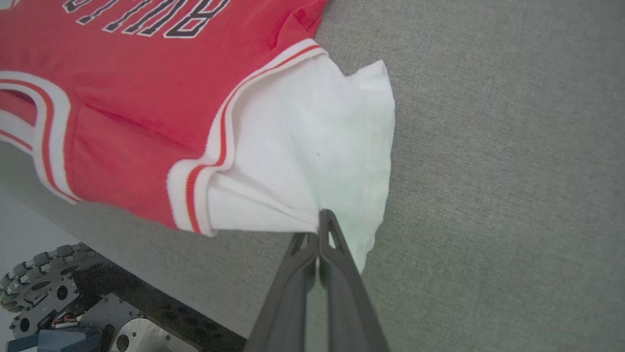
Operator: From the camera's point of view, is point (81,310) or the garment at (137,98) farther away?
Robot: point (81,310)
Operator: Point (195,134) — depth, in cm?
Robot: 13.7 centimeters
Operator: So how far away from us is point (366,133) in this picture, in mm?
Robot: 139 millimeters
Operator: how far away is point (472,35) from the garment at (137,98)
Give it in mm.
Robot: 229 millimeters
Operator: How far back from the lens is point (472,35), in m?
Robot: 0.168 meters
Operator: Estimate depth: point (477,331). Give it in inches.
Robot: 5.7 inches
